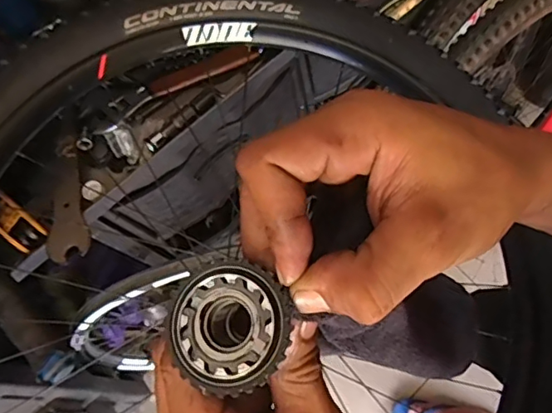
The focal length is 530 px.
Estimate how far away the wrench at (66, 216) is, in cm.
60.6
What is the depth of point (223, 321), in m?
0.194
